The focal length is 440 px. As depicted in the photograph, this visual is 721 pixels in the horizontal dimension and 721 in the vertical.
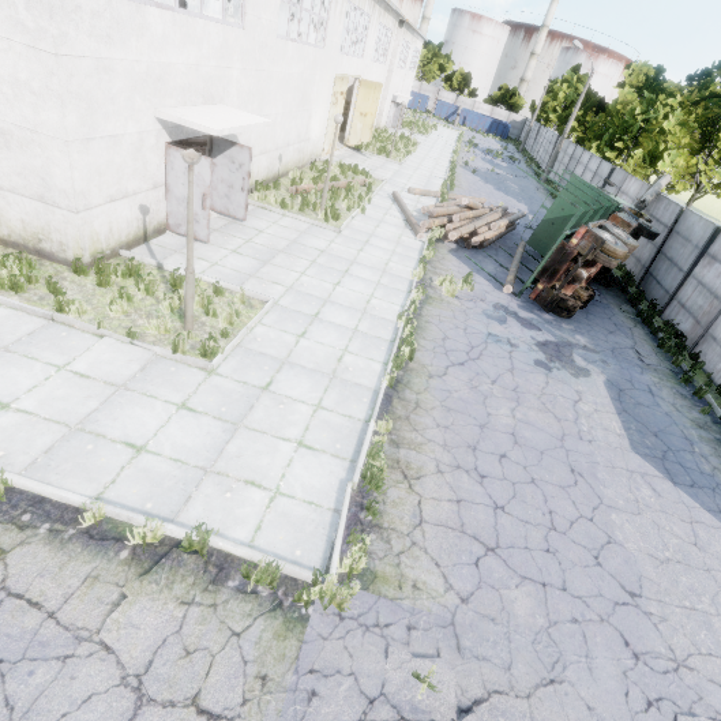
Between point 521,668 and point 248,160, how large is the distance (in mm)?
13467

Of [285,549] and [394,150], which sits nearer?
[285,549]

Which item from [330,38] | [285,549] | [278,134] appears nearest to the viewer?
[285,549]

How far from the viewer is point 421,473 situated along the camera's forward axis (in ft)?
23.7

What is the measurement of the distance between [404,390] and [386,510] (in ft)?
9.89

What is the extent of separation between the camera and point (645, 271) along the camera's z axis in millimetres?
18666

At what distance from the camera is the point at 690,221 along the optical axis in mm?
16432

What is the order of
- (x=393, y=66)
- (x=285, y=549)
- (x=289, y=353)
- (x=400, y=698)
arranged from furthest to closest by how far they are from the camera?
(x=393, y=66) > (x=289, y=353) > (x=285, y=549) > (x=400, y=698)

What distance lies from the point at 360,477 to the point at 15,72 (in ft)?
29.5

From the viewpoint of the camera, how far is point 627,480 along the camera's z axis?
324 inches

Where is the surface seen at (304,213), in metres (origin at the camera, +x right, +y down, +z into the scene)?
(-2.00, -5.42, 16.34)

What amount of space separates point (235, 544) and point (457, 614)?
2.92 meters

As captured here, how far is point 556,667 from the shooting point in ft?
16.9

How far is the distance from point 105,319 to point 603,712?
32.2 feet

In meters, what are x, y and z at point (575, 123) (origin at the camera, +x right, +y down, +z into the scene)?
(24.85, -27.20, 48.70)

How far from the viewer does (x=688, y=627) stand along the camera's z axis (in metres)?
5.93

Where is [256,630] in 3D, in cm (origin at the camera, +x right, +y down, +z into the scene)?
(-112, 296, 485)

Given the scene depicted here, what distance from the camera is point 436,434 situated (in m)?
8.10

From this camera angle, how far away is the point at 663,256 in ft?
58.0

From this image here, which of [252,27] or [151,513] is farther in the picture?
[252,27]

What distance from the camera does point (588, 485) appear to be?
786 centimetres

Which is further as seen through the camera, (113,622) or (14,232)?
(14,232)

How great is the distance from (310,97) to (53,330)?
53.4ft
